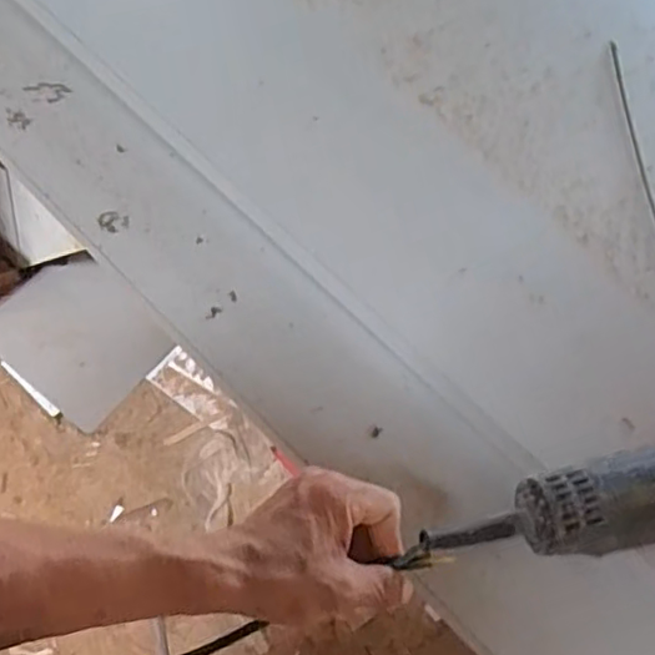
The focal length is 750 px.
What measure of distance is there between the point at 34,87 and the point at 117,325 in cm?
79.3

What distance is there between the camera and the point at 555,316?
0.593m

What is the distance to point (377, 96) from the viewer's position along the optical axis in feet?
2.200

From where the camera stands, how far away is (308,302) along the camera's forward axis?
59.6 centimetres

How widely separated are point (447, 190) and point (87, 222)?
300 mm

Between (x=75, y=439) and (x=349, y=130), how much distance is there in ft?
3.066

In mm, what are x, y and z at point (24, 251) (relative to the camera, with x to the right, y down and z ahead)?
(-566, -142, 1383)

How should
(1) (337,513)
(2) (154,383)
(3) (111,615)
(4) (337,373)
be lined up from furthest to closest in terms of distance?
1. (2) (154,383)
2. (4) (337,373)
3. (1) (337,513)
4. (3) (111,615)

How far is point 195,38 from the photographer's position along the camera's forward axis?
722 mm

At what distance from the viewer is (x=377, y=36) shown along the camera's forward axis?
0.698 m

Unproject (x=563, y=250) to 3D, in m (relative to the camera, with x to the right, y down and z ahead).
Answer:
(0.194, -0.064, 0.622)

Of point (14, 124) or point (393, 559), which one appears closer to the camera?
point (393, 559)

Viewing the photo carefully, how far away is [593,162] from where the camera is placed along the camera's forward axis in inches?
26.40

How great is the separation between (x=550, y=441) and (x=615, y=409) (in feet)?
0.187

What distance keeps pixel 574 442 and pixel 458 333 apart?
115mm

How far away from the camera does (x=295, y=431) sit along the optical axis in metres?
0.554

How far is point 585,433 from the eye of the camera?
1.811 ft

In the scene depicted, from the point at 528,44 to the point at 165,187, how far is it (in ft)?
1.251

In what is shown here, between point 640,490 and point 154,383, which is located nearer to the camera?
point 640,490

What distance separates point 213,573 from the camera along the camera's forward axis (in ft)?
1.349

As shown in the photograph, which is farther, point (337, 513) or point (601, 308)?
point (601, 308)

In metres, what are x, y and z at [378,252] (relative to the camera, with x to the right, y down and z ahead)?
(0.041, -0.061, 0.608)

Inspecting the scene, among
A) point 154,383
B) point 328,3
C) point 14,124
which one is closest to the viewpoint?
point 14,124
